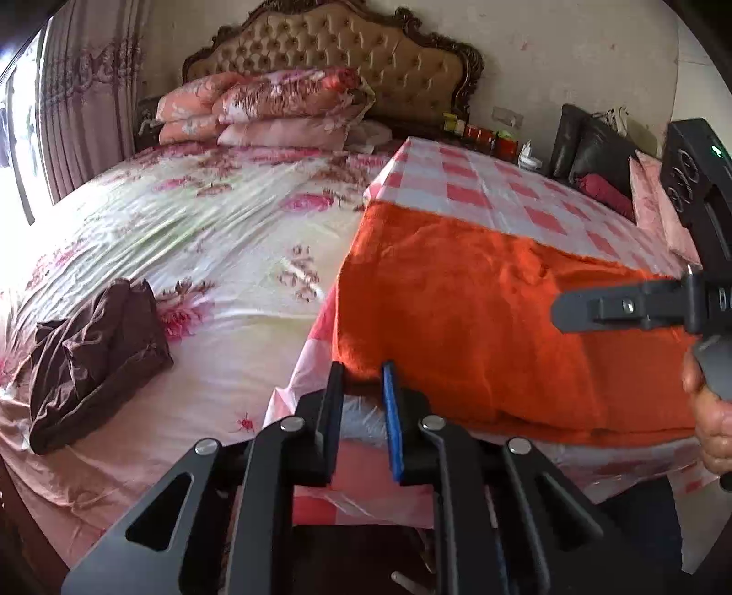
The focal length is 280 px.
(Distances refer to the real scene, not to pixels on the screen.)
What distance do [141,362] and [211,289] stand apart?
0.186m

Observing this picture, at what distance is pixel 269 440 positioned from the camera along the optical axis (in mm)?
68

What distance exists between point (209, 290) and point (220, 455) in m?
0.447

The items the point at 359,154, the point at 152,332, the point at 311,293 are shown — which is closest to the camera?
the point at 152,332

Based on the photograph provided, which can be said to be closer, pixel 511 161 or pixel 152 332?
pixel 152 332

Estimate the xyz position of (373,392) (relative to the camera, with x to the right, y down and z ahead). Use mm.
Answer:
(4, 43, 127)

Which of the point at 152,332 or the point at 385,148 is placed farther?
the point at 385,148

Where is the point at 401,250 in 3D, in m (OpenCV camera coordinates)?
(0.028, -0.037, 0.209)

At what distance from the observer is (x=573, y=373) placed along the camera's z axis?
0.139 metres

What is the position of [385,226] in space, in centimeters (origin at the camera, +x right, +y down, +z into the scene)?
(1.8, -6.2, 23.3)

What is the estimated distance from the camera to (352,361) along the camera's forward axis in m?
0.128

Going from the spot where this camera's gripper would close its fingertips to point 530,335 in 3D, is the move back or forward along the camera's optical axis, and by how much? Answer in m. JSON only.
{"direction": "forward", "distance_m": 0.031}

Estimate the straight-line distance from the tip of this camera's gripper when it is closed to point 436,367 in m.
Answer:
0.038

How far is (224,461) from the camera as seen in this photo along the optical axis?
0.065 m

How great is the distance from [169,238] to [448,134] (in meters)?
1.259

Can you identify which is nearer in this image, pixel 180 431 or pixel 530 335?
pixel 530 335

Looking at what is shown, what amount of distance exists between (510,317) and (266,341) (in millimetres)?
325

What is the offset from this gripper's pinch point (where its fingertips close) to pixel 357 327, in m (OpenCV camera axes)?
(-0.003, -0.021, 0.016)

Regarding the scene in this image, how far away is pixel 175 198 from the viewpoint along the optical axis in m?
0.687

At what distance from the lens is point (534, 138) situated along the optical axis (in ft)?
3.778

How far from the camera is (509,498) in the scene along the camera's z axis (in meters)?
0.053

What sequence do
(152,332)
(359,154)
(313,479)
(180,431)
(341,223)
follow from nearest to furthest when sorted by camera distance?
1. (313,479)
2. (180,431)
3. (152,332)
4. (341,223)
5. (359,154)

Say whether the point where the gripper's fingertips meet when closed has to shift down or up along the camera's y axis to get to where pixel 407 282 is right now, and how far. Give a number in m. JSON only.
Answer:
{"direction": "up", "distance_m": 0.046}

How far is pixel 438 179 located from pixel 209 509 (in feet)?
1.333

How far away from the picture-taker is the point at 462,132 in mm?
1142

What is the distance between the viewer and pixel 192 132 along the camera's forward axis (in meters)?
1.101

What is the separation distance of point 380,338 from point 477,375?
0.182 ft
